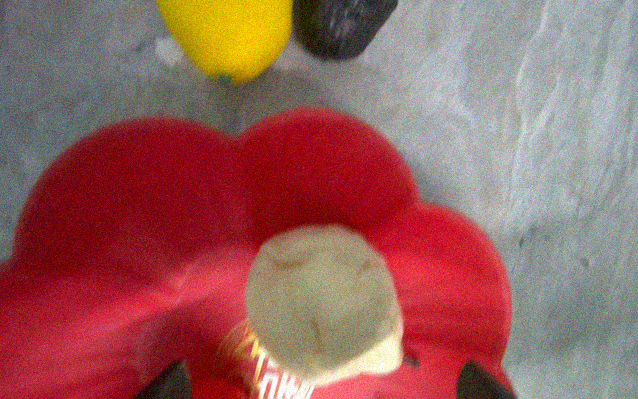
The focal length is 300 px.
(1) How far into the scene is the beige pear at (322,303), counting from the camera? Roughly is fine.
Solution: 4 inches
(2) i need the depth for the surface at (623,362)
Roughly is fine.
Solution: 9 inches
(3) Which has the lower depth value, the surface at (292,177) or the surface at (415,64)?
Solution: The surface at (292,177)
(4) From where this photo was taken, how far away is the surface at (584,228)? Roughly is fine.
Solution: 9 inches
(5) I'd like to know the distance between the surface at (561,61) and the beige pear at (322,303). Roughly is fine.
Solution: 10 inches
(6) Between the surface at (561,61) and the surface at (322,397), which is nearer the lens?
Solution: The surface at (322,397)
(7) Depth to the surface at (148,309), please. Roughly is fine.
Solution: 6 inches
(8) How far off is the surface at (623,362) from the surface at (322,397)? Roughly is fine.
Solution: 10 inches
